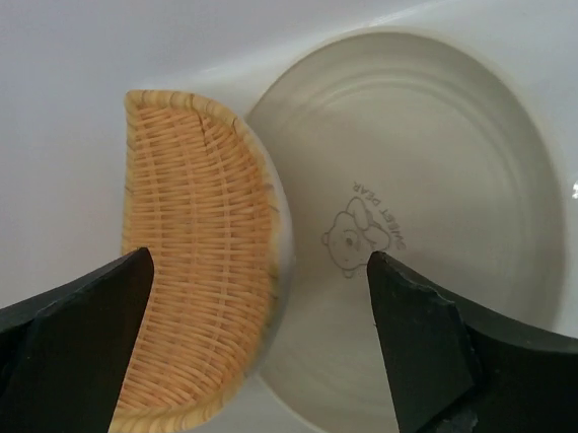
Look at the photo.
Depth to the round cream plate at (438, 201), please. (in cm)
(Use none if it's out of view.)

It's 22.2 cm away.

